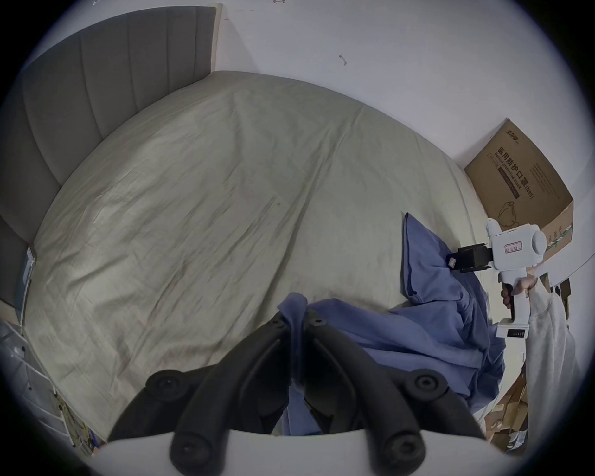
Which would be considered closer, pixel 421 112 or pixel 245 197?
pixel 245 197

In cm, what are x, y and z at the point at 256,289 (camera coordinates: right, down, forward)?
(-4.3, 5.5, 18.3)

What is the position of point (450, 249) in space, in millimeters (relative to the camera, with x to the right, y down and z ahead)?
(336, 26, 302)

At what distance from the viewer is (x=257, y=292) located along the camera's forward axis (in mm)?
182

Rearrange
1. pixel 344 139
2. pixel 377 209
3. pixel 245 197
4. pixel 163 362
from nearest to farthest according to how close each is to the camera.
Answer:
pixel 163 362
pixel 245 197
pixel 377 209
pixel 344 139

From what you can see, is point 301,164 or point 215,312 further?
point 301,164

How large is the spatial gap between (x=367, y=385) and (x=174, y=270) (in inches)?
8.01

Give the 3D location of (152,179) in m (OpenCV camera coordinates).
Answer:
(-0.225, -0.090, 0.211)

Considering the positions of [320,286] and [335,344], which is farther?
[320,286]

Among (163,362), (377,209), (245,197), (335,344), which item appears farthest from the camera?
(377,209)

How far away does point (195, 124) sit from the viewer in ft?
0.960

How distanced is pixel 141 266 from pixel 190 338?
0.338 ft

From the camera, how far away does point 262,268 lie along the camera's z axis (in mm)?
196

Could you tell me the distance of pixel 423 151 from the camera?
1.796 ft

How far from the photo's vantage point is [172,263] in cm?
17.1

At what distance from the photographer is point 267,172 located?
0.264 meters

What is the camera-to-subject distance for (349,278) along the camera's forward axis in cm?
21.6

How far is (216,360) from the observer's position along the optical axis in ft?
0.455

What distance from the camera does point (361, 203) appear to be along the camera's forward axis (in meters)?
0.283

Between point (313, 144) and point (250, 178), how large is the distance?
16.6 centimetres

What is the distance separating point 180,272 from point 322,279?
0.162 meters

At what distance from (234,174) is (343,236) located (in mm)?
182

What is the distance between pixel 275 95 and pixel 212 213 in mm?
471
